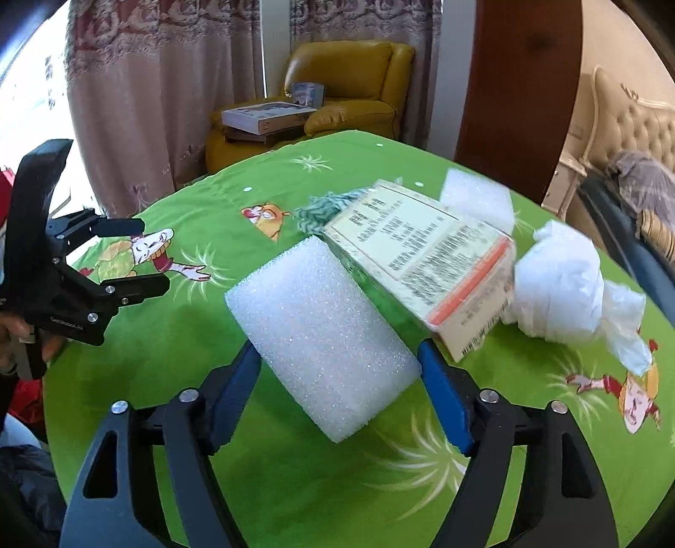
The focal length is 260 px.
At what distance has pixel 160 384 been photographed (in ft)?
0.402

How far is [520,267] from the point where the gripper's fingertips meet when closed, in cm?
12.6

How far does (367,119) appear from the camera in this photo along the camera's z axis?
0.930 meters

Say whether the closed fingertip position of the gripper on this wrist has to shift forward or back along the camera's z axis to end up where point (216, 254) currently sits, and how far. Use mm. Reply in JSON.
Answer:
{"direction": "forward", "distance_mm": 71}

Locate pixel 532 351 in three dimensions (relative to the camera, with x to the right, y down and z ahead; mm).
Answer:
(129, 49, 134)

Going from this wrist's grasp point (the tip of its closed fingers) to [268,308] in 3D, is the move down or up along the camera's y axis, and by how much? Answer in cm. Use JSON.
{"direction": "up", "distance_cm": 2.4}

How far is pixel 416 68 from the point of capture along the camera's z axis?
1.116 m

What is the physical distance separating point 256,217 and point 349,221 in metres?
0.138

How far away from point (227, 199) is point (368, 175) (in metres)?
0.168

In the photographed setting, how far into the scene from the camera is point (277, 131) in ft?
3.229

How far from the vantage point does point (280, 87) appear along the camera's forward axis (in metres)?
1.402

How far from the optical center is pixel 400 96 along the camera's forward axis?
46.63 inches

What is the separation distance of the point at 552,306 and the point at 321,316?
13.4 cm

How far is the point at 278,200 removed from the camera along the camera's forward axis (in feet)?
0.839

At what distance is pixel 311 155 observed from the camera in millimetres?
346

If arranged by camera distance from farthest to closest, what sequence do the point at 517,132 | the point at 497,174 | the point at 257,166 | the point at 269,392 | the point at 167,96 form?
the point at 167,96 > the point at 497,174 > the point at 517,132 > the point at 257,166 > the point at 269,392

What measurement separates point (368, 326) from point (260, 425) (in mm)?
77

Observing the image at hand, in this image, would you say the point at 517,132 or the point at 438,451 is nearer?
the point at 438,451

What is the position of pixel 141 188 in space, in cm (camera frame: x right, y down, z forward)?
(-104.5, -47.5, 100.6)

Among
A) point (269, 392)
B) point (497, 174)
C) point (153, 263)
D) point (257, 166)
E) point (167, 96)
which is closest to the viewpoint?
point (269, 392)

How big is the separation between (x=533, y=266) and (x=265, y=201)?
24.5cm

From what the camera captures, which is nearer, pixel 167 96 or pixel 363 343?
pixel 363 343

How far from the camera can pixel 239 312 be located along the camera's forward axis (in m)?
0.104

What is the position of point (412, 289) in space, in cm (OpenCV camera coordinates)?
(2.5, 0.4, 8.9)

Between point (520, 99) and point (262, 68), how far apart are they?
156.3cm

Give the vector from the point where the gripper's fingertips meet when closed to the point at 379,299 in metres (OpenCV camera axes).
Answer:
(0.024, -0.023, 0.037)

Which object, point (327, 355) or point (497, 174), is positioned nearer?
point (327, 355)
